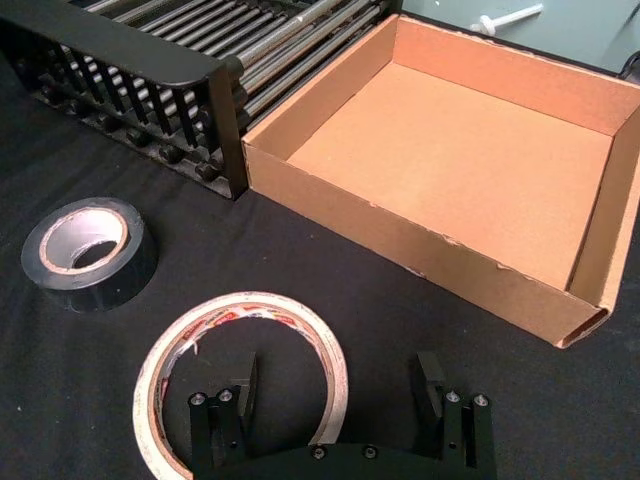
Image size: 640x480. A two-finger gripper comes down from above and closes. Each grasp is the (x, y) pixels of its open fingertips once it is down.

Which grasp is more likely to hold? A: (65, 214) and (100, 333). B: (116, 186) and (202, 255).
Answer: A

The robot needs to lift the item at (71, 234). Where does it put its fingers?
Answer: [[16, 264], [175, 269]]

